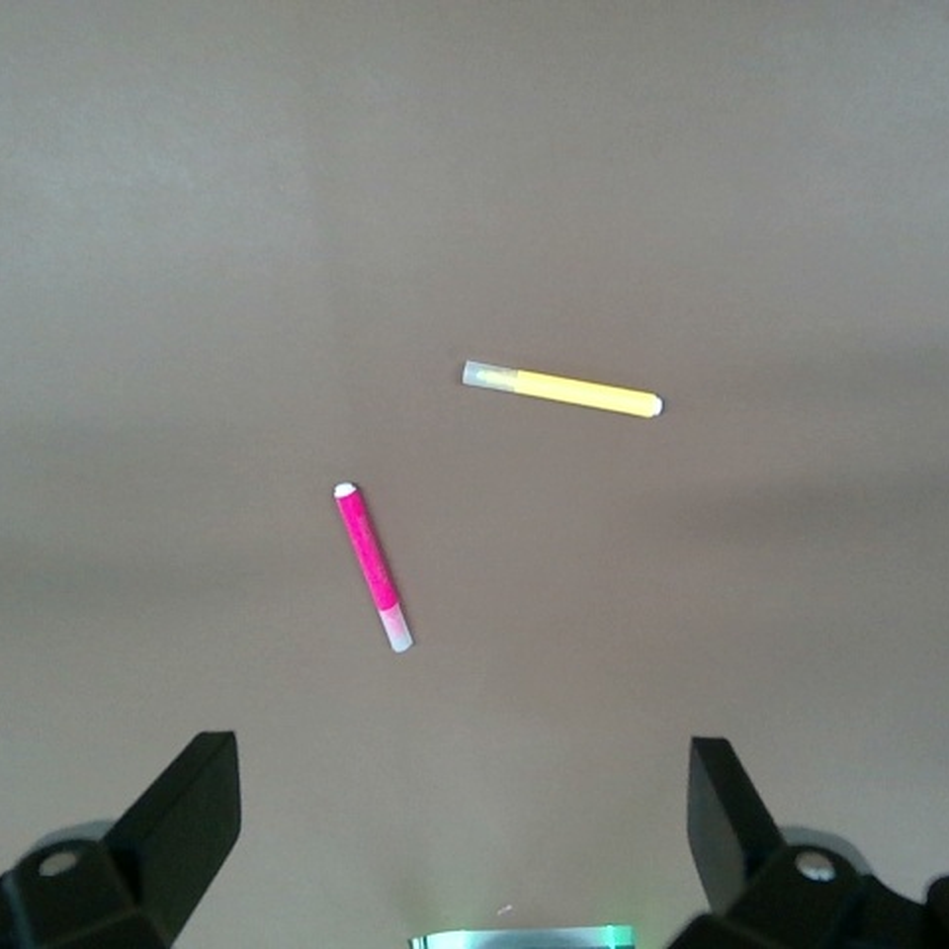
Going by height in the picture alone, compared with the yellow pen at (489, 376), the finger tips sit lower.
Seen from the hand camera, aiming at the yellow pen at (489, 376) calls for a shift up.
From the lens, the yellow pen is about 0.506 m away.
